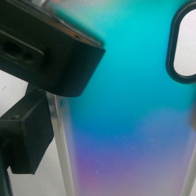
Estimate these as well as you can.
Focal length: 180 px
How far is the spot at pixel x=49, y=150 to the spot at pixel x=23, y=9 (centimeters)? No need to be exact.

19 cm

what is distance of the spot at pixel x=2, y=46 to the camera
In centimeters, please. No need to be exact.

6 cm

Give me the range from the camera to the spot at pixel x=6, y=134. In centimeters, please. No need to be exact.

7 cm

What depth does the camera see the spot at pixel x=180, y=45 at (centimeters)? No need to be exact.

28 cm

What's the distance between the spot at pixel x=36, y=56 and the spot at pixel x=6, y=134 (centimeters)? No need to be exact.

3 cm

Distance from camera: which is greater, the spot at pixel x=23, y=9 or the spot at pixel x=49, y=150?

The spot at pixel x=49, y=150

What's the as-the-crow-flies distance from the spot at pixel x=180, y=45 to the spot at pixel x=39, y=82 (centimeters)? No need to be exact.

28 cm

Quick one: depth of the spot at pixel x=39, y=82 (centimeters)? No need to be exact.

6 cm

